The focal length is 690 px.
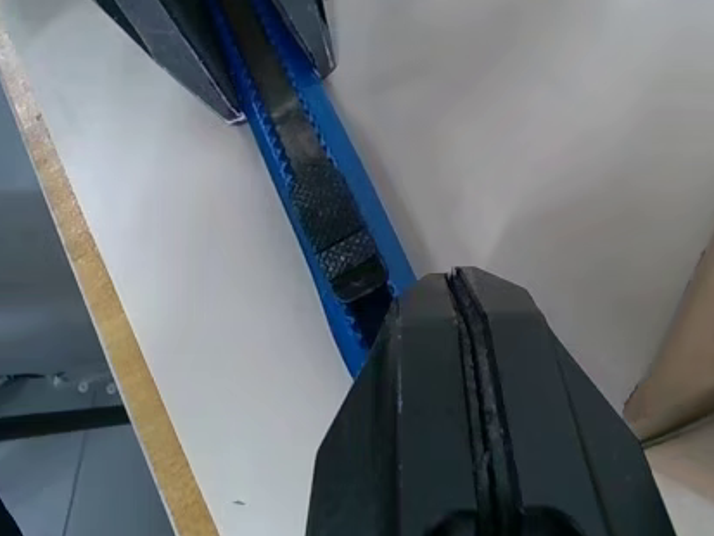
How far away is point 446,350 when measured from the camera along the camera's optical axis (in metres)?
0.07

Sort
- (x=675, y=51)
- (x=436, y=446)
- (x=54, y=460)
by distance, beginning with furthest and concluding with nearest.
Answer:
(x=54, y=460), (x=675, y=51), (x=436, y=446)

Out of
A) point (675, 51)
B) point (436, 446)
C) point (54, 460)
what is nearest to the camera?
point (436, 446)

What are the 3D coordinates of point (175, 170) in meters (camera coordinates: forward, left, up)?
(0.135, 0.035, 0.019)

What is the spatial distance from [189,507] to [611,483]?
7.2cm

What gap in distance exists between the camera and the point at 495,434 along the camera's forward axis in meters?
0.06

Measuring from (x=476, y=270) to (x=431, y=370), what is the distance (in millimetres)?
22

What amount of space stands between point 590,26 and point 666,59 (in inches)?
0.59

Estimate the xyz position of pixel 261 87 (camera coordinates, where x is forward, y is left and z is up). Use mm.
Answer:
(125, 17, 33)

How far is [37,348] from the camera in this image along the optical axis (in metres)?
0.34

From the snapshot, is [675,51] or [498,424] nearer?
[498,424]

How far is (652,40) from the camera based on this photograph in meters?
0.12

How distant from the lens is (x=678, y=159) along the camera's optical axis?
10.7 centimetres

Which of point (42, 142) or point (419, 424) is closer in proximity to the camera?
point (419, 424)

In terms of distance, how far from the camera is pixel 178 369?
0.12 m

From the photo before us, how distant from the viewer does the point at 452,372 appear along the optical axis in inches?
2.68

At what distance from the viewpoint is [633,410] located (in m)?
0.09

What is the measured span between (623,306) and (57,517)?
2.930ft

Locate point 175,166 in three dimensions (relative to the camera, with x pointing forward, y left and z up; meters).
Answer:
(0.135, 0.035, 0.020)

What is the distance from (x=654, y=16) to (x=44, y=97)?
0.12 metres

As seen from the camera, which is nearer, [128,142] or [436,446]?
[436,446]

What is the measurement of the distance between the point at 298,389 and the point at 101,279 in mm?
43

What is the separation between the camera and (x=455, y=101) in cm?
12.2
